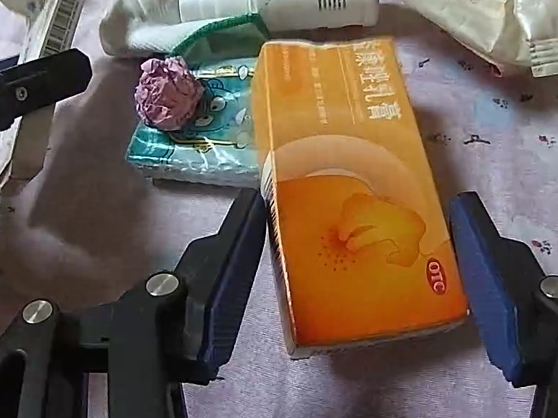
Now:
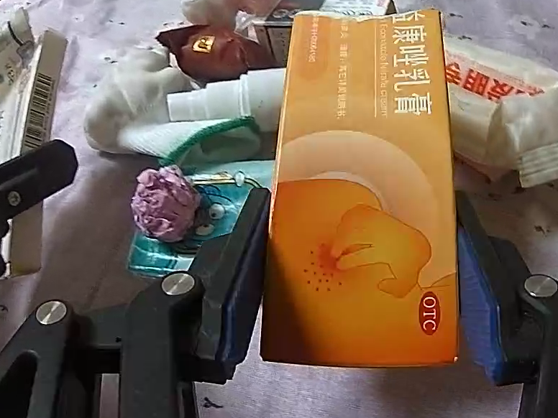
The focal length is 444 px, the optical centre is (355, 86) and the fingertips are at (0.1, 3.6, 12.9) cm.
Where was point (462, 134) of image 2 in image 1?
[472, 26]
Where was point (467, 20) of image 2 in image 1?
out of view
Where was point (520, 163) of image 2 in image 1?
[532, 51]
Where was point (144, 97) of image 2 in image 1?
[156, 0]
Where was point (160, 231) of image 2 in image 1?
[159, 119]
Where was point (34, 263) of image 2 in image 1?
[38, 162]
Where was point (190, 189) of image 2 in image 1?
[193, 80]
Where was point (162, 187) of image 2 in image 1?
[164, 75]
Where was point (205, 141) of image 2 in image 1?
[212, 37]
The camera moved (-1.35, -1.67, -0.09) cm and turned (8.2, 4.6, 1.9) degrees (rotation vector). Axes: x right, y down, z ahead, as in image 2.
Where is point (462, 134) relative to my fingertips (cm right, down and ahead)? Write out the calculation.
In image 1: (472, 26)
Lens distortion: too large to triangulate
Depth by eye ≈ 16.2 cm
Right of the camera = (x - centre x) × depth / focal length = (462 - 355) × 16.2 / 444 = 3.9 cm
Down from the camera = (y - centre y) × depth / focal length = (134 - 86) × 16.2 / 444 = 1.8 cm
From the fingertips = (right, down, depth) - fingertips = (3.9, 1.8, 16.2) - (0.1, 3.6, 12.9) = (3.8, -1.8, 3.3) cm
Would the fingertips close on that exact spot? no
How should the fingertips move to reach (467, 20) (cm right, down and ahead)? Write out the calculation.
In image 1: out of view, so can't triangulate
Depth by eye ≈ 28.7 cm
Right of the camera ≈ 7.5 cm
Down from the camera ≈ -4.4 cm
From the fingertips = (right, down, depth) - fingertips = (7.5, -4.4, 28.7) - (0.1, 3.6, 12.9) = (7.4, -8.0, 15.8) cm
Would the fingertips close on that exact spot? no
